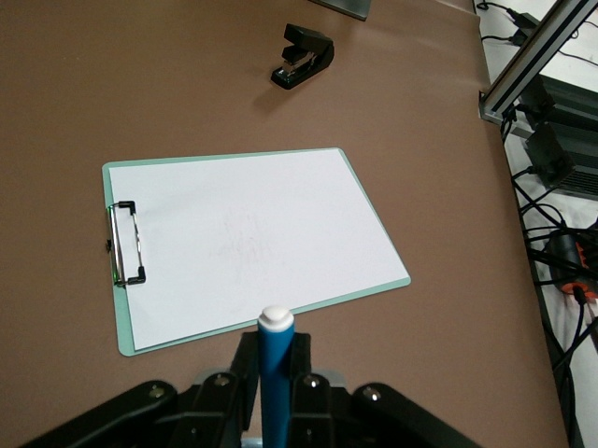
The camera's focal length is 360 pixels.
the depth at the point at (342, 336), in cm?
It's roughly 36.2 cm from the lens.
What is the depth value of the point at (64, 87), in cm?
About 45.5 cm from the camera.
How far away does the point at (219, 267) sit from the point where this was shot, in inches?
It's about 14.5 in away.
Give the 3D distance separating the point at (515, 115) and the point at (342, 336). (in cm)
Roughly 62.8 cm in a straight line.
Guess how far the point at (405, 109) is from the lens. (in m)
Roughly 0.634 m.
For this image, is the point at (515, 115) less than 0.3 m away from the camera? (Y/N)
N
